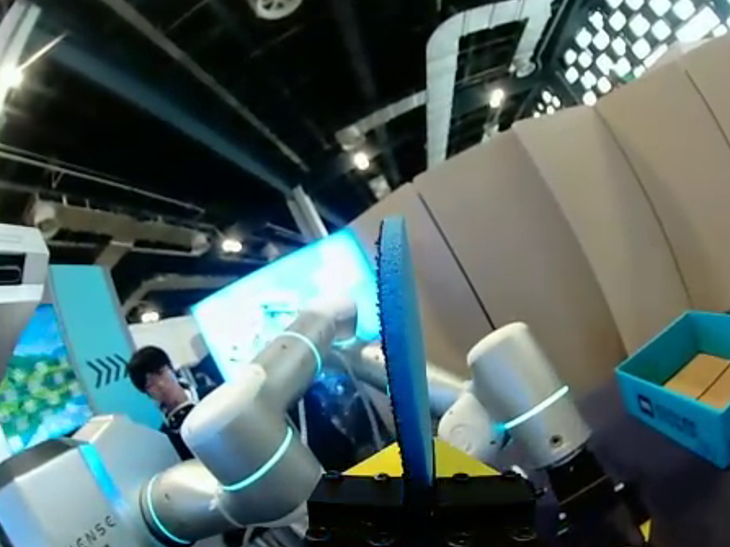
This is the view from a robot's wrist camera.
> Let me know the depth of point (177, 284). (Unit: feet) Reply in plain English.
Judging by eye, point (177, 284) is 18.5 ft from the camera.
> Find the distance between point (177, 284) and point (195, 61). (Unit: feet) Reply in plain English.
The real-world distance between point (177, 284) and point (195, 61) is approximately 12.6 ft.
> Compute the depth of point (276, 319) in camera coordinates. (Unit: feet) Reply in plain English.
From the viewpoint of this photo, point (276, 319) is 6.0 ft away.
